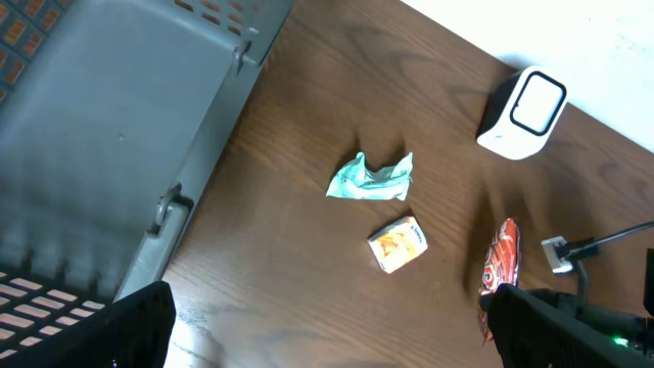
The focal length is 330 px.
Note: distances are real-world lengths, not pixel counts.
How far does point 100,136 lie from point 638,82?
808 millimetres

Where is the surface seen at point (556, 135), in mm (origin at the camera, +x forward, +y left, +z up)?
(609, -422, 90)

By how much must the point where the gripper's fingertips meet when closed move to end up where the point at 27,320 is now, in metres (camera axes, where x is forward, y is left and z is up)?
(0.209, 0.278, -0.092)

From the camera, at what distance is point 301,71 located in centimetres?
51.3

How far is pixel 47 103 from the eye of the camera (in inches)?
16.64

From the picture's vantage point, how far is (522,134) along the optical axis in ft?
1.681

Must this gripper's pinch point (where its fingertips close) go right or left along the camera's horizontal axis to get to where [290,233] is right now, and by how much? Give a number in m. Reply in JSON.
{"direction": "left", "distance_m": 0.053}

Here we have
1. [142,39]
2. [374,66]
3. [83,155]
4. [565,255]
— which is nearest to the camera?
[565,255]

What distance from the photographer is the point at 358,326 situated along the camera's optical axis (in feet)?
1.573

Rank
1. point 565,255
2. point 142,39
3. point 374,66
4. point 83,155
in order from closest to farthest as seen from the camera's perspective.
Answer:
point 565,255 → point 83,155 → point 142,39 → point 374,66

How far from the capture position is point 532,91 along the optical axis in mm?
505

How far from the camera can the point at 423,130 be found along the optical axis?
1.797 ft

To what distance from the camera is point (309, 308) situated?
0.468 meters

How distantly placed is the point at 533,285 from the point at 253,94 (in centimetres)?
55.2

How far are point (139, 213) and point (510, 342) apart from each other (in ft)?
1.490

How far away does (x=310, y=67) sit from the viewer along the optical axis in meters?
0.517

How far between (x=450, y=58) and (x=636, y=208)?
46.2 centimetres

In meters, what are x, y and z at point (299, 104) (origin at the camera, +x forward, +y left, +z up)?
(0.505, 0.044, 0.120)

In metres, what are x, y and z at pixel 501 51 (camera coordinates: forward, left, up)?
(0.586, -0.307, 0.236)

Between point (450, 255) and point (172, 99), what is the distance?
47.6 cm

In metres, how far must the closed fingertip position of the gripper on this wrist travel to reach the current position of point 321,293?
0.398

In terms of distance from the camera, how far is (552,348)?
7.0 cm

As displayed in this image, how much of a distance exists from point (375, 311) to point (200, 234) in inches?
10.74

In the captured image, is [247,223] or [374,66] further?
[374,66]

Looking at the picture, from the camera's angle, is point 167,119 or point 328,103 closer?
point 167,119

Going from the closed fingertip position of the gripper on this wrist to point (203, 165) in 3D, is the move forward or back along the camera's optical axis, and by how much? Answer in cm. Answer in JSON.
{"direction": "forward", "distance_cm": 19.5}
